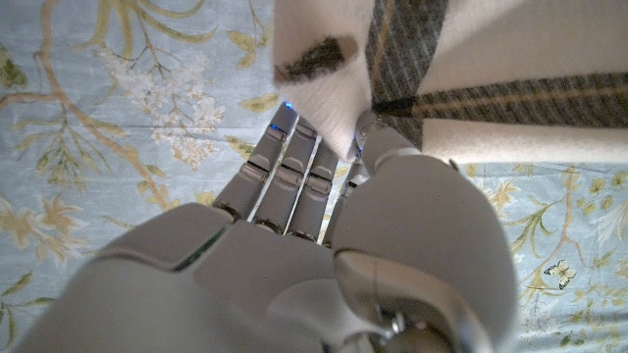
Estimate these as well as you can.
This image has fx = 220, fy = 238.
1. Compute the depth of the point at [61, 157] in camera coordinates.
10.7 in
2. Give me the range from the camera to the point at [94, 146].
10.8 in
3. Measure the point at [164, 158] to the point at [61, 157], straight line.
4.7 in
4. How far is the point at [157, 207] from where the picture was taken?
12.1 in
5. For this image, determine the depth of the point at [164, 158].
11.3 in
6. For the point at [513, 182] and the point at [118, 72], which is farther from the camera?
the point at [513, 182]
